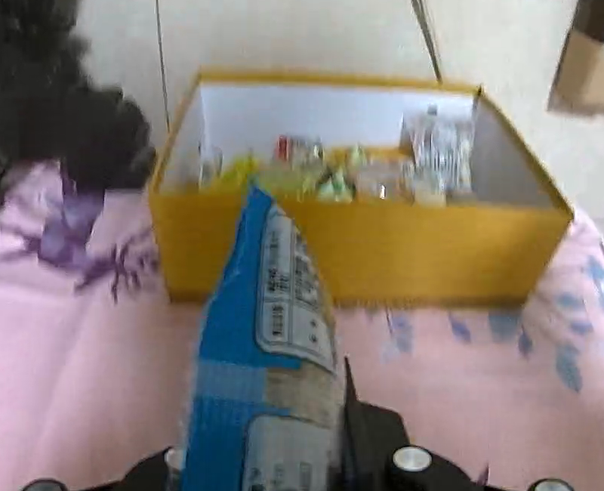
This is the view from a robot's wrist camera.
The distance between the lens and point (152, 417) is 31 centimeters.
From where the picture was taken, point (587, 420) is about 32 centimeters away.
Point (134, 189) is at a depth of 50 centimeters.
Relative to the camera, point (41, 325) sits at a depth of 36 centimeters.
Seen from the camera, point (189, 319) lies at a depth of 38 centimeters.
Comparing point (370, 477) with point (275, 8), the object at greater depth is point (275, 8).
The Euclidean distance from point (41, 325) to point (189, 319) measures 13 centimeters.
The segment joining point (370, 477) and point (275, 8) has a length of 47 centimeters.
